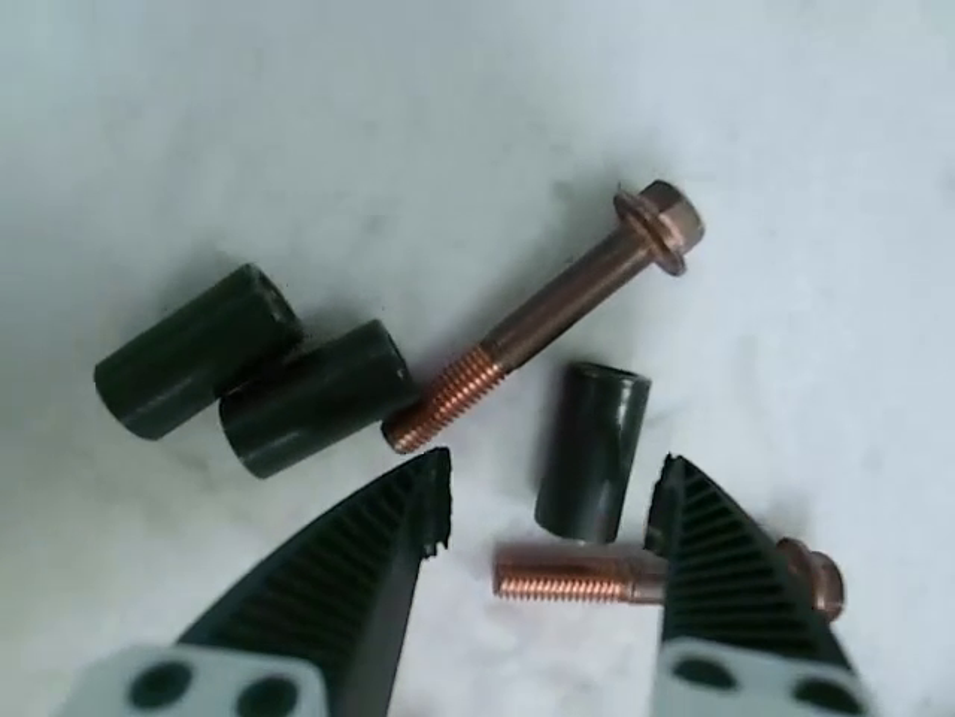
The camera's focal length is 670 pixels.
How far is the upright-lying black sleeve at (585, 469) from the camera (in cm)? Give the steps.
Actual size: about 3.4 cm
Edges: (570, 538), (608, 366)
Apparent size = sqrt((608 - 570)^2 + (538 - 366)^2) = 176 px
Depth = focal length * actual size / apparent size = 670 * 3.4 / 176 = 12.9 cm
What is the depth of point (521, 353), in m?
0.128
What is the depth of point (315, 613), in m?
0.087
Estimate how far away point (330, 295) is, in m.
0.130
